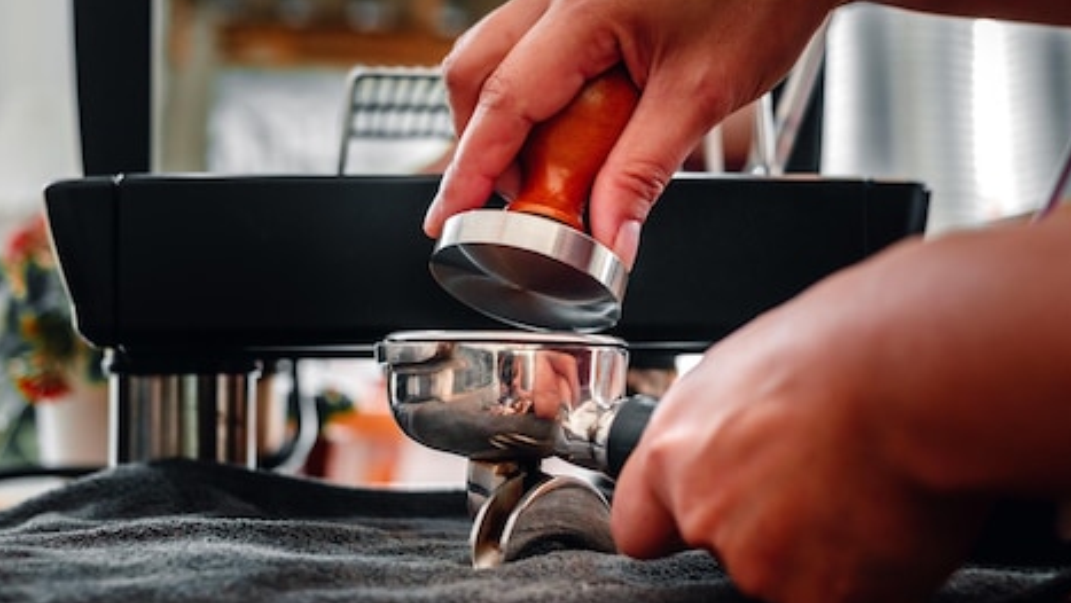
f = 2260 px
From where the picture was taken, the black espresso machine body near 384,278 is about 81.6 centimeters away.
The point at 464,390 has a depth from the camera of 63.2 centimeters.
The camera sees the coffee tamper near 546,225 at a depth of 64.0 centimeters.
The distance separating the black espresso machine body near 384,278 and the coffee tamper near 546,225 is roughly 18.9 centimeters.
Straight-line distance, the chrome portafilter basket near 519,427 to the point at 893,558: 17.0 centimeters.
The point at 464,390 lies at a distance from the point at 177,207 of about 22.0 centimeters.
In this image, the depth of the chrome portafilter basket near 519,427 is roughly 63.7 centimeters.
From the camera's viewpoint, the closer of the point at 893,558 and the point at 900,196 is the point at 893,558.
